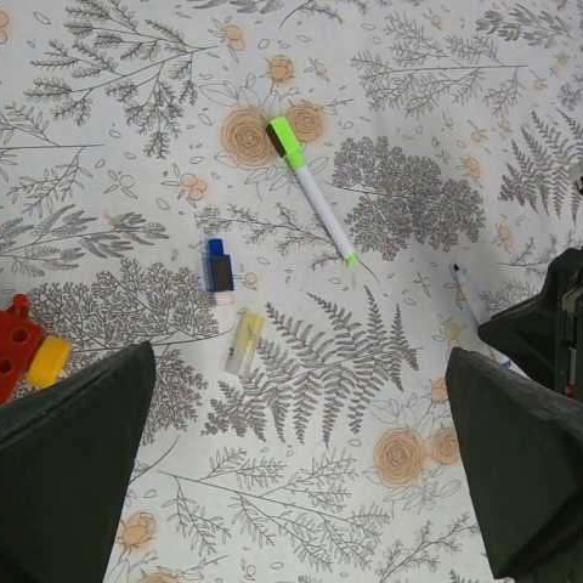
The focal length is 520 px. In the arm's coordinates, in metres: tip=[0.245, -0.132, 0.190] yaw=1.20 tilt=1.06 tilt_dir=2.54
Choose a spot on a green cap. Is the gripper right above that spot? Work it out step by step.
Green cap: at (281, 132)
Going straight down, the gripper lands at: (191, 366)
Offset right in the image ≈ 0.049 m
Offset up in the image ≈ 0.149 m
Image right, in the arm's axes = (cos(yaw), sin(yaw)) = (cos(1.20), sin(1.20)) = (0.362, 0.932)
Image up, in the arm's axes = (-sin(yaw), cos(yaw)) = (-0.932, 0.362)
Move = offset right × image right + offset up × image up = 0.049 × (0.362, 0.932) + 0.149 × (-0.932, 0.362) = (-0.121, 0.100) m
Goal = tip + move = (0.245, -0.132) + (-0.121, 0.100) = (0.124, -0.032) m
Length of the move = √((-0.121)² + 0.100²) = 0.157 m
Lined up (within 0.02 m)? 0.157 ≥ 0.02, so no
